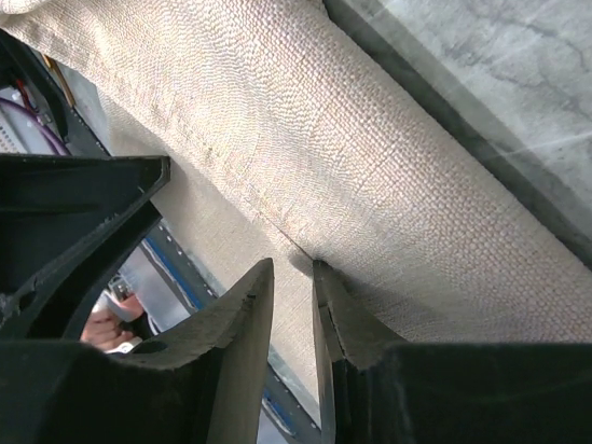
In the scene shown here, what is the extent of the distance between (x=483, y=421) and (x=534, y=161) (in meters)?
0.059

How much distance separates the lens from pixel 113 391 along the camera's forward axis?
0.143ft

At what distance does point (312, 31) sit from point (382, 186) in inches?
1.35

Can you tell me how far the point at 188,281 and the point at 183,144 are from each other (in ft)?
0.727

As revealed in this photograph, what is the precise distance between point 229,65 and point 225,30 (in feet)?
0.039

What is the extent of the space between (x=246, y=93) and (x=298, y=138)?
0.070ft

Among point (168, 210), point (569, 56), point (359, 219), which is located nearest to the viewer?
point (569, 56)

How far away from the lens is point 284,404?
1.082 ft

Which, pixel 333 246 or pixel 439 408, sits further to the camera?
pixel 333 246

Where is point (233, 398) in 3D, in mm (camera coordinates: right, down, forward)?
(-14, 39, 94)

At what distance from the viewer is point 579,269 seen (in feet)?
0.244

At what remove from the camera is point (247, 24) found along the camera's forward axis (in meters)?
0.089

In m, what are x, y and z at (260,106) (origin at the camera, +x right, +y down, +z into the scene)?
(-0.009, -0.029, 0.108)

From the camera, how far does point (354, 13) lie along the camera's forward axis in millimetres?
87

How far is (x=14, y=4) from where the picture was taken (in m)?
0.151

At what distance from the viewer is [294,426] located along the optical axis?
33.6 cm

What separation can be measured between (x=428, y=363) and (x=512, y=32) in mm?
58

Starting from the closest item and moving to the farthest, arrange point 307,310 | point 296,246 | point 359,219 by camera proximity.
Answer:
1. point 359,219
2. point 296,246
3. point 307,310

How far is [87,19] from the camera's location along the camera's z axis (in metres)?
0.149

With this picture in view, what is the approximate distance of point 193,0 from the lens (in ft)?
0.320

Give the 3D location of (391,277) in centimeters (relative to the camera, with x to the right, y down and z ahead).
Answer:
(2.5, 1.4, 10.8)

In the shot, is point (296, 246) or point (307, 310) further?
point (307, 310)

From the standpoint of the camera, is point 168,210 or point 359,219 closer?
point 359,219
